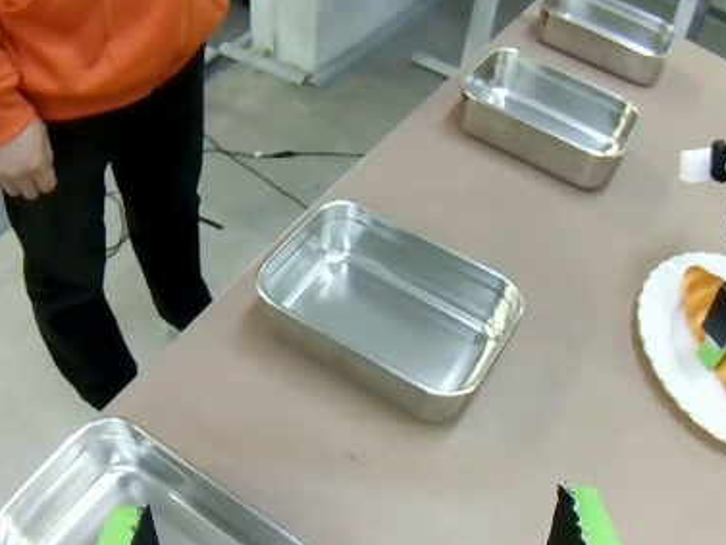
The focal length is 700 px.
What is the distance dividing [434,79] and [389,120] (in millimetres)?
307

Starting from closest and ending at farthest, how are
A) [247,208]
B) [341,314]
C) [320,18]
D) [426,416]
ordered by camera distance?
[426,416]
[341,314]
[247,208]
[320,18]

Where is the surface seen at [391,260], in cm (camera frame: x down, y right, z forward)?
(-1.0, 2.4, 57.7)

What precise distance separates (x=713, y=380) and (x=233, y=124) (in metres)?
1.80

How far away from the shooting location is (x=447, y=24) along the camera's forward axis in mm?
2655

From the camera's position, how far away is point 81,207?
0.91m

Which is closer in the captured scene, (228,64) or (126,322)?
(126,322)

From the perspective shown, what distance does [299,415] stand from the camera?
1.643 feet

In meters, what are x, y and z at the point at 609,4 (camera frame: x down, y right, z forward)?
(-0.387, 0.358, 0.917)

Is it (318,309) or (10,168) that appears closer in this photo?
(318,309)

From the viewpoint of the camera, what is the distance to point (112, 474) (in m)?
0.44

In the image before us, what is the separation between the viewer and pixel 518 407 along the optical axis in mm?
526

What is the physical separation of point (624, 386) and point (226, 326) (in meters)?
0.33

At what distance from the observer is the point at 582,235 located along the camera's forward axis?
65.8cm

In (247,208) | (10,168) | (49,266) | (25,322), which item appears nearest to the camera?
(10,168)

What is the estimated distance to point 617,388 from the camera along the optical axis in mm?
547

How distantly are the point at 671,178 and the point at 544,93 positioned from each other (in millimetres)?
175

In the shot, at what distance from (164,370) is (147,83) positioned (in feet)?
1.39

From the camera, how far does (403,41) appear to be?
8.301 feet

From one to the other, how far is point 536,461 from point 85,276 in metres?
0.77

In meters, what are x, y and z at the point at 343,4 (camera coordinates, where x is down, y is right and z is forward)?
(-0.879, -0.051, 2.181)

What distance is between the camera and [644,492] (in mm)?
486

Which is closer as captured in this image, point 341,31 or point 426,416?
point 426,416
